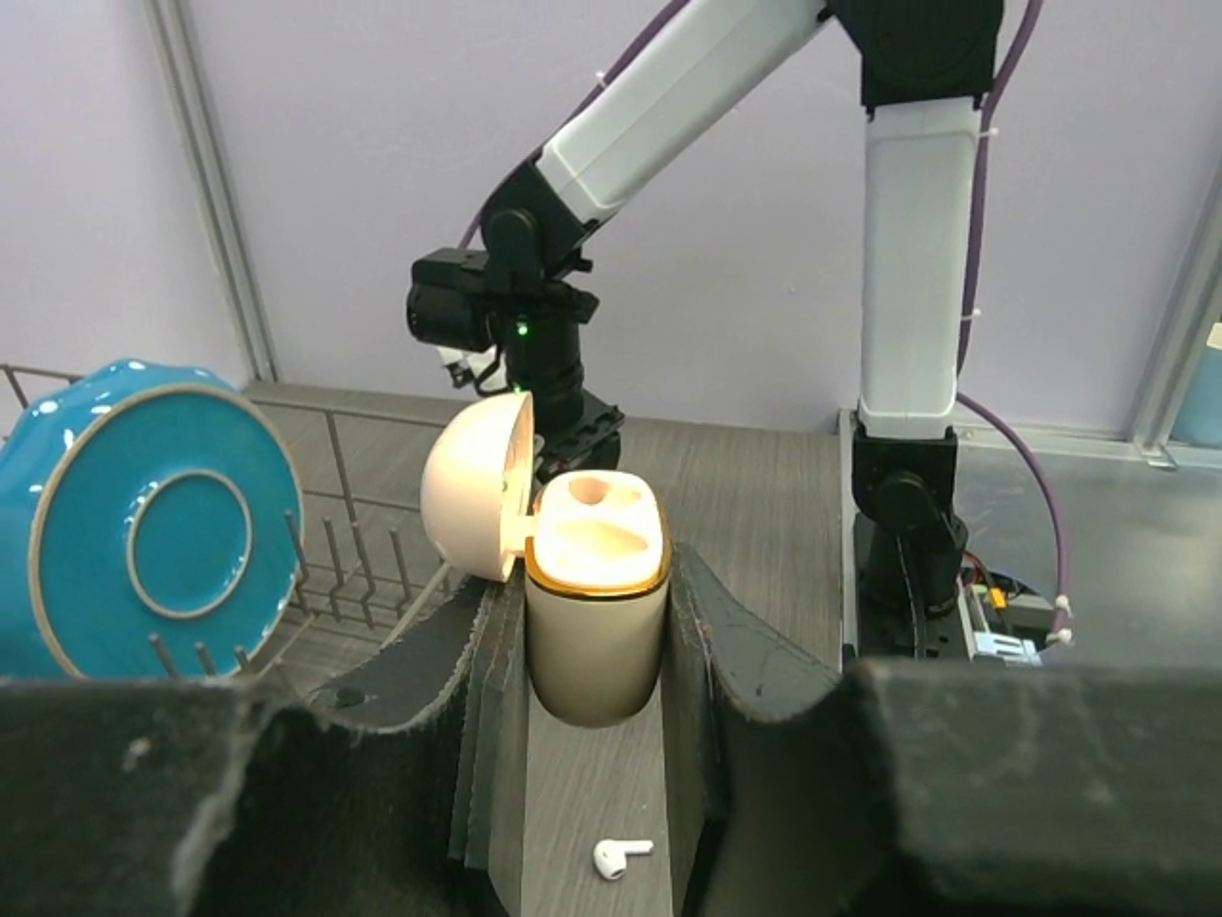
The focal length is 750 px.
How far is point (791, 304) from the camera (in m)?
0.773
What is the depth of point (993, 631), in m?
0.528
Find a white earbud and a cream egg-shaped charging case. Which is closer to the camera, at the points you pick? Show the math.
White earbud: pixel (613, 854), depth ~ 38.0 cm
Cream egg-shaped charging case: pixel (592, 543), depth ~ 11.6 cm
Compare the depths: 11.6 < 38.0
Answer: cream egg-shaped charging case
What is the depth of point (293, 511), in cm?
46.8
